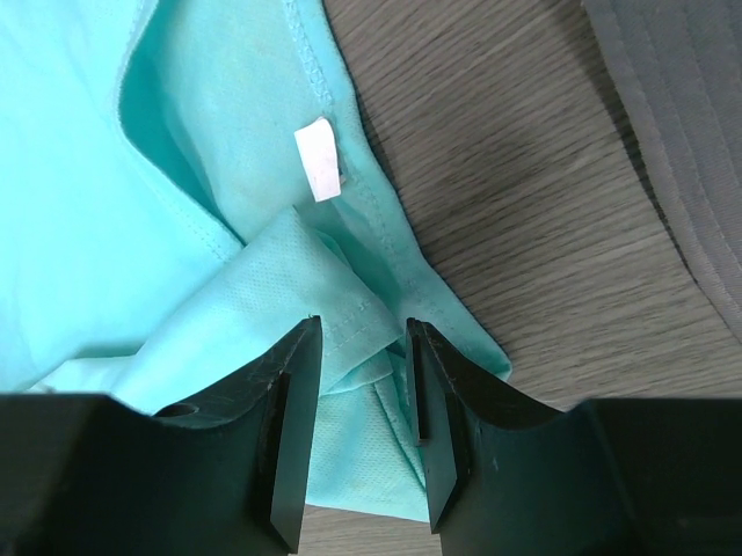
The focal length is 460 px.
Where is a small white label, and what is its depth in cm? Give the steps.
Position in the image: (315, 139)
Edges: (311, 125), (331, 197)
Size in the image = √((331 − 311)² + (197 − 125)²) = 75 px
True size ≈ 2.5 cm
Depth = focal length × true size / size in the image = 460 × 2.5 / 75 = 15.3 cm
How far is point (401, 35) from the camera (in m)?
0.135
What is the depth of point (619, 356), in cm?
14.0
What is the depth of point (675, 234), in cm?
11.9
